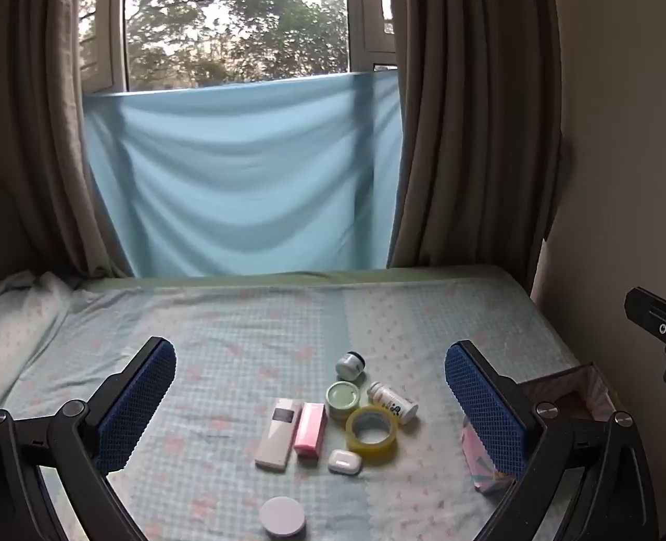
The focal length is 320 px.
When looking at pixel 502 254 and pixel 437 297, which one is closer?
pixel 437 297

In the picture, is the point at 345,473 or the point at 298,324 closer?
the point at 345,473

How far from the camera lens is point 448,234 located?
3.388ft

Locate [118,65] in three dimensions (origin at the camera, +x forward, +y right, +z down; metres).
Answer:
(0.816, -0.795, -0.758)

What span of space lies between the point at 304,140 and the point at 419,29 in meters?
0.538

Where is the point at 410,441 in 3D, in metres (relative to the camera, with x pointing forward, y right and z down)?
(0.544, 0.153, 0.329)

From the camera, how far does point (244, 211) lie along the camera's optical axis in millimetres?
1144

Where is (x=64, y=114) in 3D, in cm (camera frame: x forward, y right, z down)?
(65.8, -84.6, -48.3)

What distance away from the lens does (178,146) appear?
39.33 inches

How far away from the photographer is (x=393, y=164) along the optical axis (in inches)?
42.91

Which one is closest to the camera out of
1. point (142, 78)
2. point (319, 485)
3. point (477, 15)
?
point (319, 485)

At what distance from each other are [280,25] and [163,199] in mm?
784

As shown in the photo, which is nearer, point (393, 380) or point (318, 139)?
point (393, 380)

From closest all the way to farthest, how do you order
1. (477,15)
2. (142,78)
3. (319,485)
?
(319,485), (477,15), (142,78)

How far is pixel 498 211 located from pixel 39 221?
1.739 metres

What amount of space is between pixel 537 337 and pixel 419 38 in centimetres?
88.4

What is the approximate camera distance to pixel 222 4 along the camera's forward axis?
2.581 ft

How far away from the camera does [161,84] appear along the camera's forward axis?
35.77 inches

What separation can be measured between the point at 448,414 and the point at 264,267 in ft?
2.969

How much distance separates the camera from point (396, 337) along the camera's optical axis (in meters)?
0.785

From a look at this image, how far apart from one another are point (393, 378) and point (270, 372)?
0.908 feet

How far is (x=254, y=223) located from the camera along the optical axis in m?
1.171

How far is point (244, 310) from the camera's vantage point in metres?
0.876
